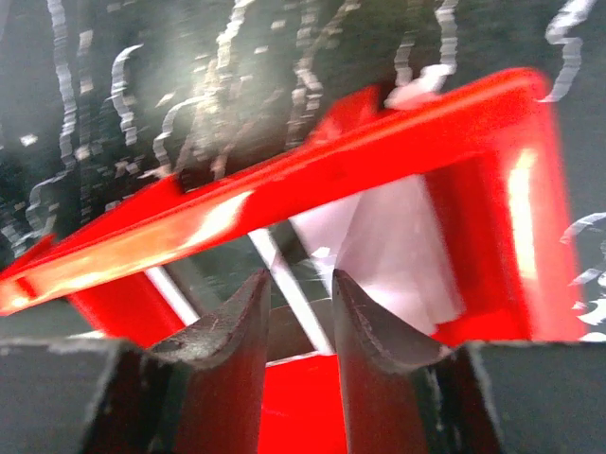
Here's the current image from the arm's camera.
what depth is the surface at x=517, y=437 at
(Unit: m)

Roughly 0.030 m from the viewpoint.

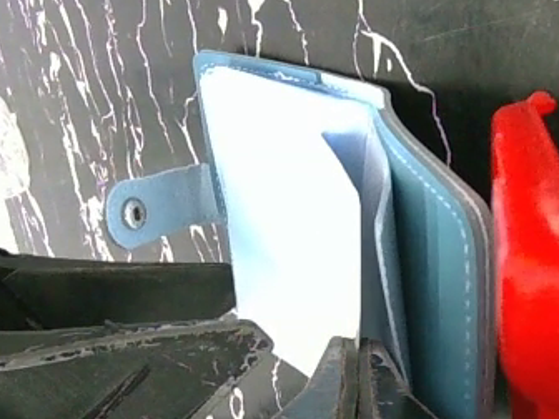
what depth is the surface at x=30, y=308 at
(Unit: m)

Roughly 0.229 m from the viewpoint.

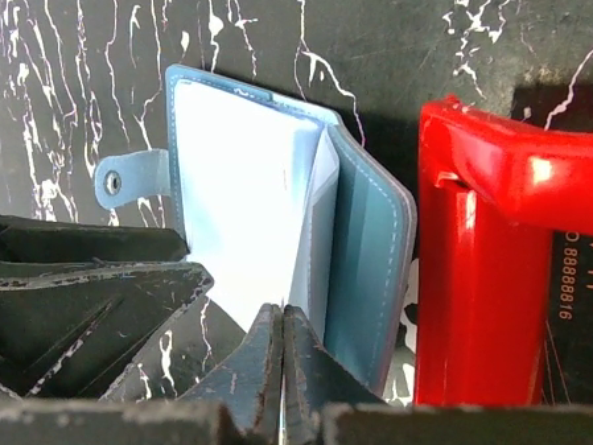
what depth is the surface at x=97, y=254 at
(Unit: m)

Roughly 0.228 m from the viewpoint.

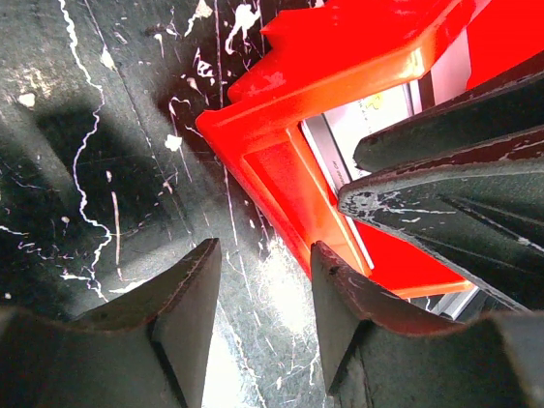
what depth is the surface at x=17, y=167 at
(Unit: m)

Roughly 0.113 m from the viewpoint.

